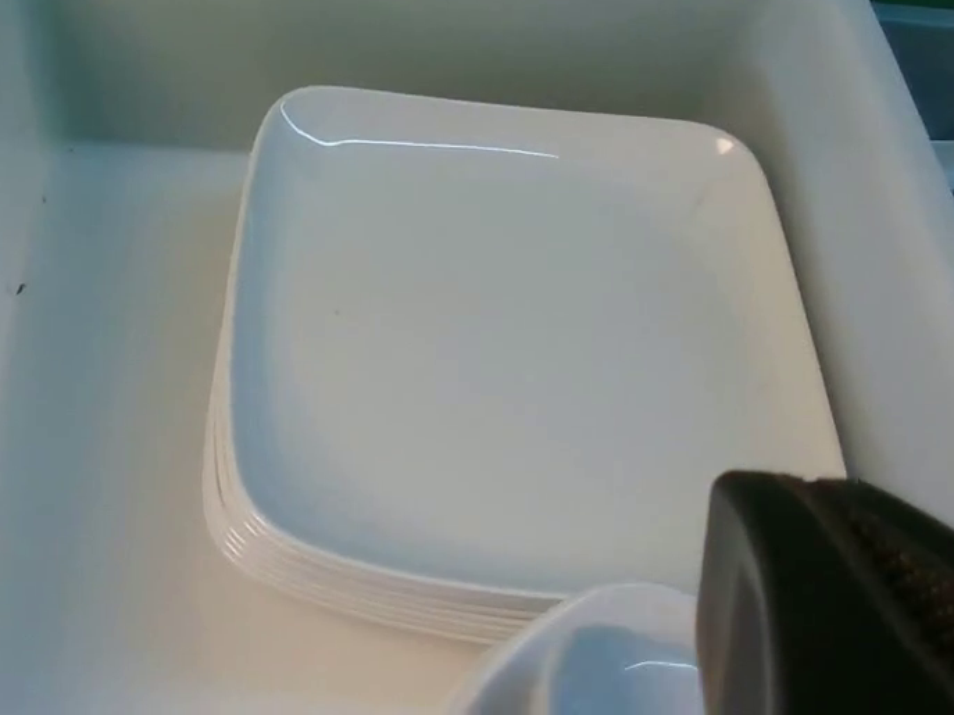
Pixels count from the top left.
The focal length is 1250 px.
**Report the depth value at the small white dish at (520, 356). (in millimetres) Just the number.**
506

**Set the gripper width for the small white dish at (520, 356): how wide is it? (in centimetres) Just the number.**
23.9

